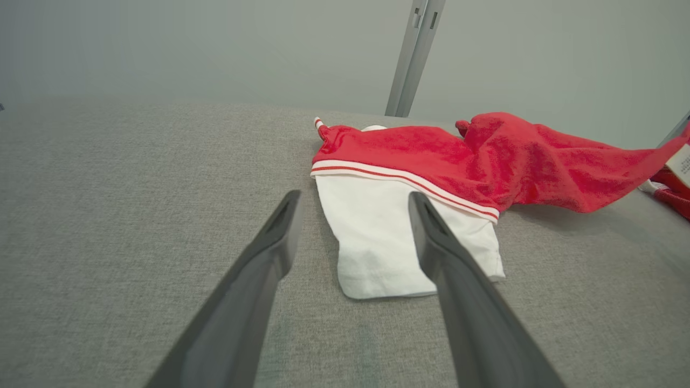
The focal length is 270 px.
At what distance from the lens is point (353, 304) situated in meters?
0.162

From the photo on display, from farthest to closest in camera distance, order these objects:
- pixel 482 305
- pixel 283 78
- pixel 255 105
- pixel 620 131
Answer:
pixel 620 131
pixel 283 78
pixel 255 105
pixel 482 305

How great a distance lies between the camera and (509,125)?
254 mm

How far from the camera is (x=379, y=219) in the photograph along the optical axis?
19.4 centimetres

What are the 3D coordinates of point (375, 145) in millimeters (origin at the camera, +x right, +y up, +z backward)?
(32, 40, -262)

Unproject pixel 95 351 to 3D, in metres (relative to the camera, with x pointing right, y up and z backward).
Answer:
(-0.125, -0.084, -0.124)

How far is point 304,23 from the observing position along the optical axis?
0.569 m

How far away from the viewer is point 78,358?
4.75 inches

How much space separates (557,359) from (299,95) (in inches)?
25.96

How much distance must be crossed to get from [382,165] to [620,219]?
28.3cm

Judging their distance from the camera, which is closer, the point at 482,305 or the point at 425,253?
the point at 482,305

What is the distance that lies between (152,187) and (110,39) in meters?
0.573

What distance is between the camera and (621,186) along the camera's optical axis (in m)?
0.231

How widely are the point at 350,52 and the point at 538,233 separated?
0.547 metres

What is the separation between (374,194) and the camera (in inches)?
8.15

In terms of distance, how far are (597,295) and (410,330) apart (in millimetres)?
162

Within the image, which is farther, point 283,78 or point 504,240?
point 283,78

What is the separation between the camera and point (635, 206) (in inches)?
12.17

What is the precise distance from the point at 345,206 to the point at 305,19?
532mm

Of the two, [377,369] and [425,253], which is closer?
[425,253]

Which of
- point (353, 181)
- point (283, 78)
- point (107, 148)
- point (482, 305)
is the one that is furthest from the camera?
point (283, 78)

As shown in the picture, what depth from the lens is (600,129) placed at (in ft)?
2.774

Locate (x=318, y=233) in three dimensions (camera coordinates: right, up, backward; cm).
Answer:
(-1.9, -3.6, -19.7)
